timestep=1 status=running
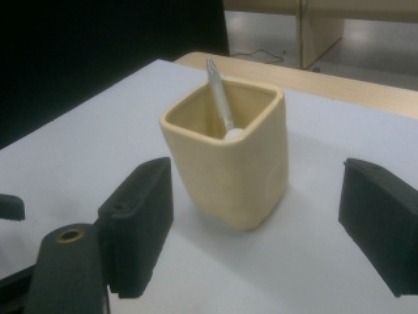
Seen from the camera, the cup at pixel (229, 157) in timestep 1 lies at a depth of 20 centimeters.
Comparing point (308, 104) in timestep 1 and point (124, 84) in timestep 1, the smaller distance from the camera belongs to point (308, 104) in timestep 1.
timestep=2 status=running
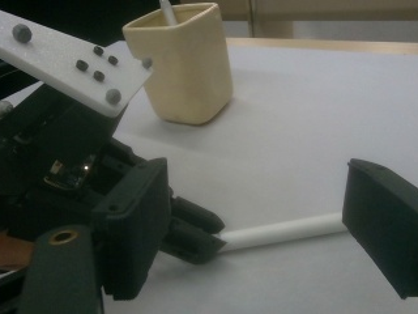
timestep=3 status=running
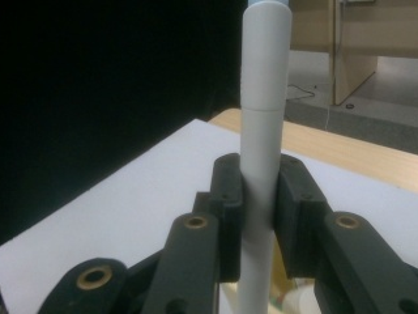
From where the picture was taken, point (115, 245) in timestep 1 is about 7 centimeters away.
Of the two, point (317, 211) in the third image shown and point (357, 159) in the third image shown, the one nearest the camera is point (317, 211) in the third image shown.
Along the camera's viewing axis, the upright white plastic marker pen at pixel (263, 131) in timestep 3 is 8 centimeters out.
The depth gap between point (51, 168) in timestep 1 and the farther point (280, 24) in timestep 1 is 198 centimeters.
